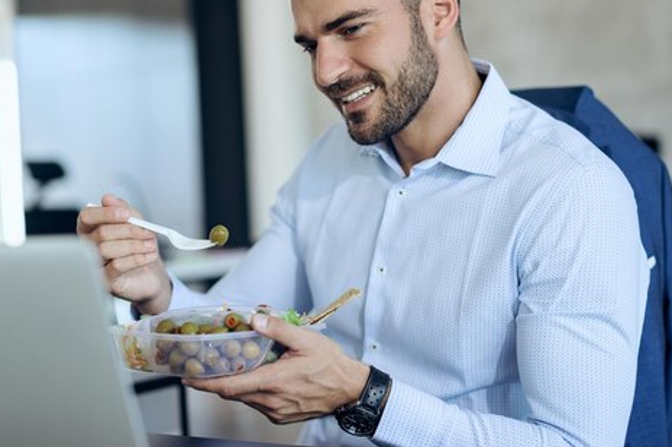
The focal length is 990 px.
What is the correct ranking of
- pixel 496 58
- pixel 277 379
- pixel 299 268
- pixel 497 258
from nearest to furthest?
pixel 277 379
pixel 497 258
pixel 299 268
pixel 496 58

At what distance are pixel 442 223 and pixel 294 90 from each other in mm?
5927

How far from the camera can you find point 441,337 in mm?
1311

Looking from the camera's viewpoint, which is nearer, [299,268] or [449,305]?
[449,305]

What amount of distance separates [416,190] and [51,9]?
21.2ft

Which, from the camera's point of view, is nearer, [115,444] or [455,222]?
[115,444]

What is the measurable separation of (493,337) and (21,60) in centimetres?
649

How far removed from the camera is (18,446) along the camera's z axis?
609mm

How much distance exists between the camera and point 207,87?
7.26 m

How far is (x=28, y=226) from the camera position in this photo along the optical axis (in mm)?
4332

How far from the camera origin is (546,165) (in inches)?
51.2

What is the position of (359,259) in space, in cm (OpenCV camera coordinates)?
(4, 5, 147)

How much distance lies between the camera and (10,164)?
775 centimetres

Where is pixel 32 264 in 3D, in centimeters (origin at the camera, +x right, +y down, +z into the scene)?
(-17, 2, 55)

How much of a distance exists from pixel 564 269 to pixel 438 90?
0.39 m

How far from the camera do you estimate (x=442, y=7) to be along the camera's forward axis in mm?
1476

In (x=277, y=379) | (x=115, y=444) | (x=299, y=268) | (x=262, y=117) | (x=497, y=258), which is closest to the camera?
(x=115, y=444)

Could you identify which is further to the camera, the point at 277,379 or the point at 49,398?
the point at 277,379

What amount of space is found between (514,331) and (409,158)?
35 cm

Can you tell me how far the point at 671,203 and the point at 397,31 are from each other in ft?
1.54

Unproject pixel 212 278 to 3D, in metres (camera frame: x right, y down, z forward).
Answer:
(-0.46, 0.20, 3.65)

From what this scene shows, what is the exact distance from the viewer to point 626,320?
1.19m

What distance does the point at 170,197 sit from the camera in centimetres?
711
